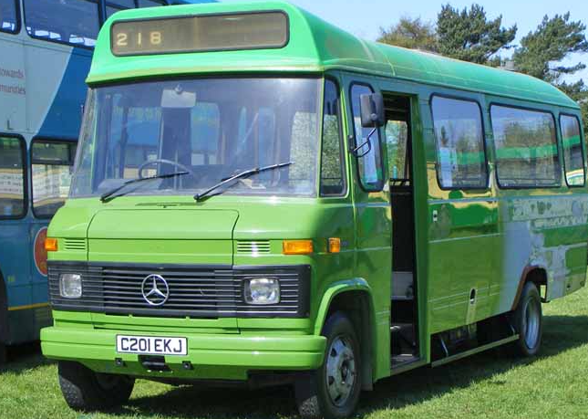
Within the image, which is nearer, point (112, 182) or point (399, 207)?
point (112, 182)

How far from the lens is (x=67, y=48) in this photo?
13342 mm

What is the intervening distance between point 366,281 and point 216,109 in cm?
175

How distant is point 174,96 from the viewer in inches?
358

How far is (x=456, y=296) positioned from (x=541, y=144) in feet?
11.0

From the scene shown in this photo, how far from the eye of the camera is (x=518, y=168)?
12913mm

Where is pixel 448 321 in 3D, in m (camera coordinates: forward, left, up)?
(10.95, -1.42, -1.04)

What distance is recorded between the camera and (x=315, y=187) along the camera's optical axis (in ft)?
28.0

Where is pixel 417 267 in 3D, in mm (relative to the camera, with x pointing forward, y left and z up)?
(10424, -1082, -513)

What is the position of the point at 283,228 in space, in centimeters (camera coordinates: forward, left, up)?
(823, 8, -13)

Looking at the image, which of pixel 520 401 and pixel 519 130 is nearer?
pixel 520 401

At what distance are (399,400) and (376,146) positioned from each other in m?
2.17

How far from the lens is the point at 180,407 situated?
9.60m

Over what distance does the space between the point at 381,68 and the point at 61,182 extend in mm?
4655

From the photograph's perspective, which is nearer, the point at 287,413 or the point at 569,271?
the point at 287,413

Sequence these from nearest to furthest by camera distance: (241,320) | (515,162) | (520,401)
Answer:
1. (241,320)
2. (520,401)
3. (515,162)

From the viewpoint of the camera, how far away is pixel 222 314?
8.32 m

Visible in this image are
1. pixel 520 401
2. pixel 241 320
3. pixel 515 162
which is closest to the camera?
pixel 241 320

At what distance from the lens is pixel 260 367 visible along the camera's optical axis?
8.25m

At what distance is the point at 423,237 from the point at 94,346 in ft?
10.6

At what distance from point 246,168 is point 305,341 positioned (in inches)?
53.5

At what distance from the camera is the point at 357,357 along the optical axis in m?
9.15

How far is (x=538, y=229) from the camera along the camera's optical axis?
1326 centimetres
